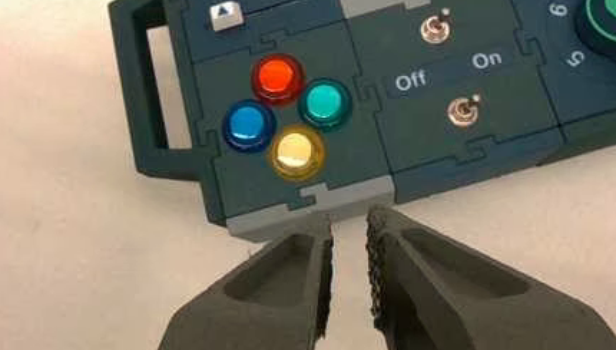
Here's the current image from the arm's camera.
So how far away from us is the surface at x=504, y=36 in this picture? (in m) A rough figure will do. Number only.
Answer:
0.35
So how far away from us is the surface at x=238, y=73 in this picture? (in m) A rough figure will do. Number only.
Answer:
0.37
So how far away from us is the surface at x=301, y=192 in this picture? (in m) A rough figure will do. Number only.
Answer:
0.35
